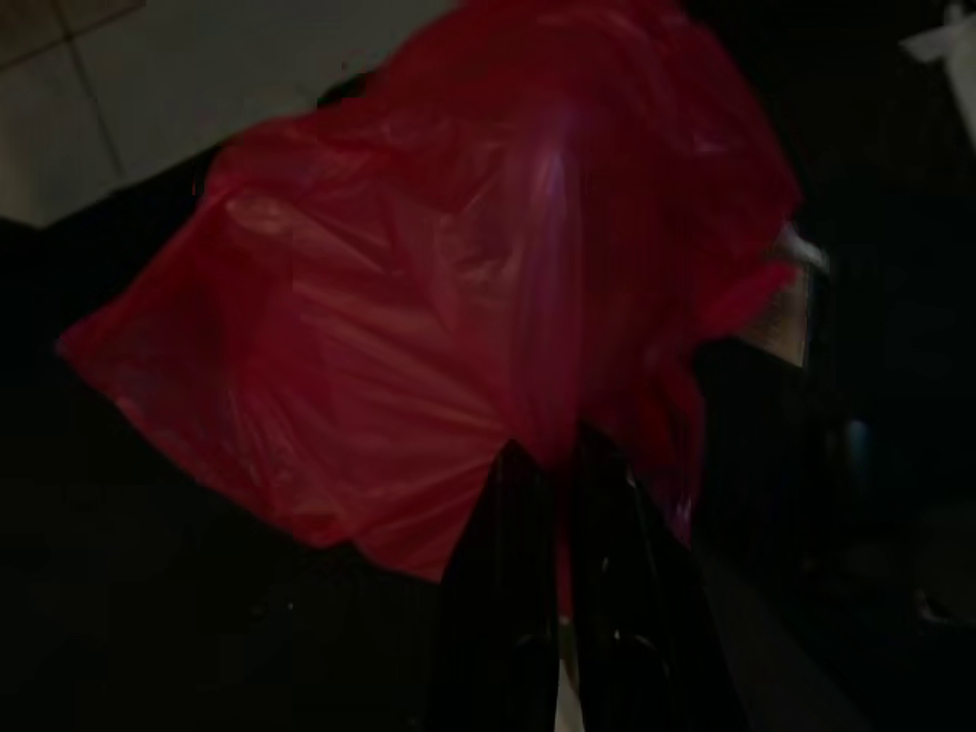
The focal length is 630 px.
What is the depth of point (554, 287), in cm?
9.8
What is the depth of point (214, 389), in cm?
14.5
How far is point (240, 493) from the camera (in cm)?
14.6
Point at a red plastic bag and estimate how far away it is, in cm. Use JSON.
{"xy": [429, 270], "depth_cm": 11.1}
